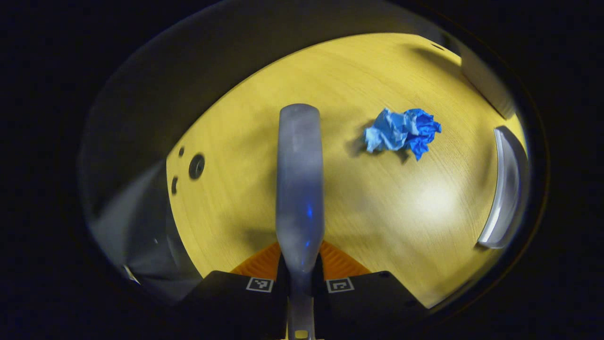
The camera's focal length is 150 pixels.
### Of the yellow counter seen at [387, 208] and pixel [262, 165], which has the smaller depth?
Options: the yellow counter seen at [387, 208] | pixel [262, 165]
the yellow counter seen at [387, 208]

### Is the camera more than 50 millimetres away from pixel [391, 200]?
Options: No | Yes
Yes

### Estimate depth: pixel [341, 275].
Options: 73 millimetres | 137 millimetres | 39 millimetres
73 millimetres

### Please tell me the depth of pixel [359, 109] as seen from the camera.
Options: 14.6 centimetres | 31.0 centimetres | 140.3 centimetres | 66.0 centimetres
14.6 centimetres

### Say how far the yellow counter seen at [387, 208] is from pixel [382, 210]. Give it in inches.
0.2 inches

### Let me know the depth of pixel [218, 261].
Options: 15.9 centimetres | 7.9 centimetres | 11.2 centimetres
15.9 centimetres

